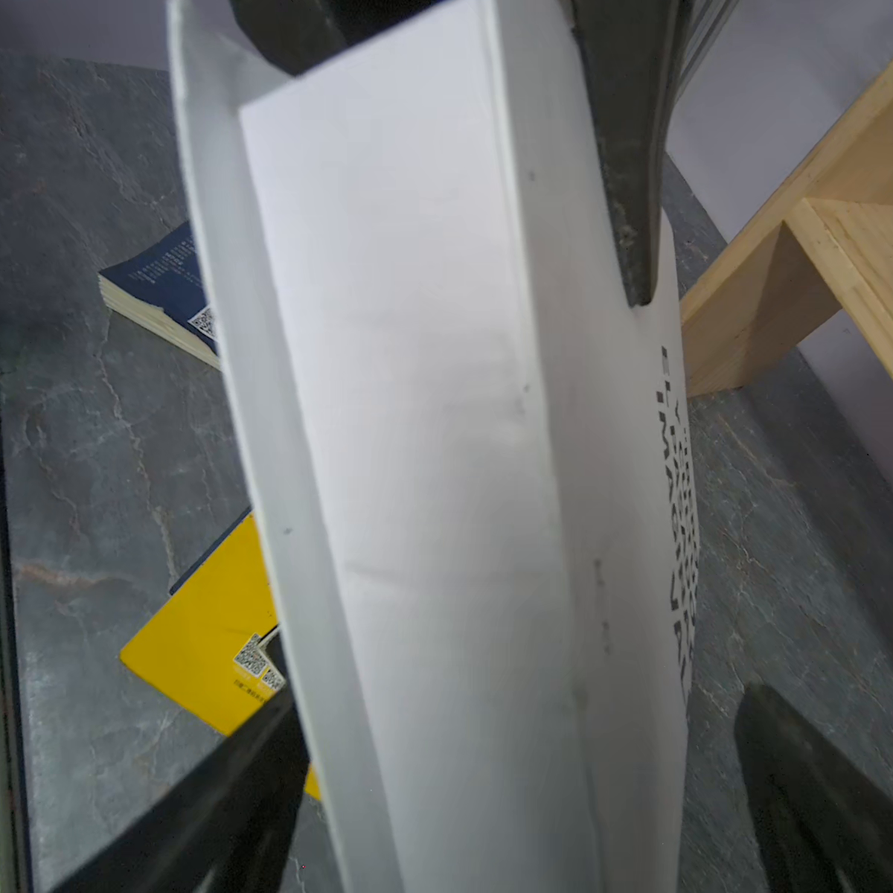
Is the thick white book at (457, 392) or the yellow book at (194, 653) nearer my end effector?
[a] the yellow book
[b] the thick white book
b
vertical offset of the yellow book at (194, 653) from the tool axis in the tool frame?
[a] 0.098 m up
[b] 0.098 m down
b
